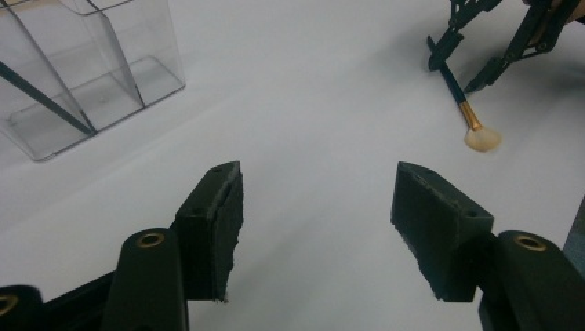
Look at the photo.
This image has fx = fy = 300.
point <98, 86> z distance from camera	20.6 cm.
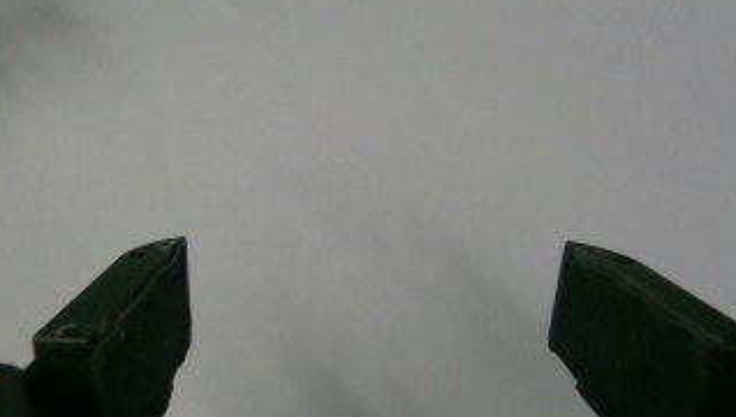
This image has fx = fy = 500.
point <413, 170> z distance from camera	22.5 cm.
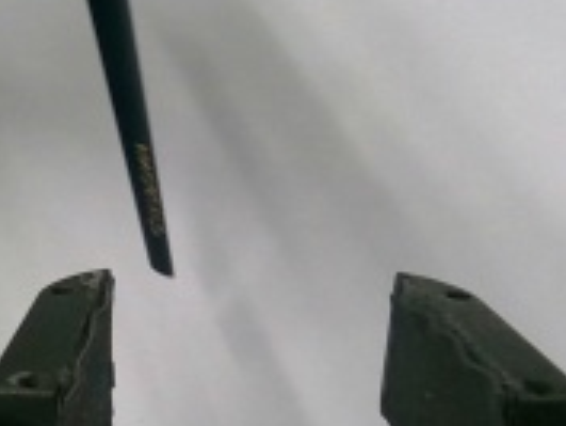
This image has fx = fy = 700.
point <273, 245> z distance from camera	20.3 cm.
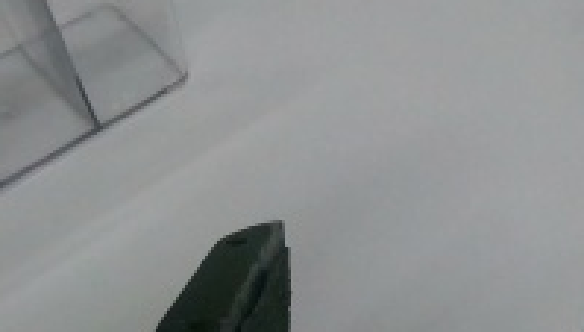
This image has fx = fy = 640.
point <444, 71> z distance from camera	26.9 cm.
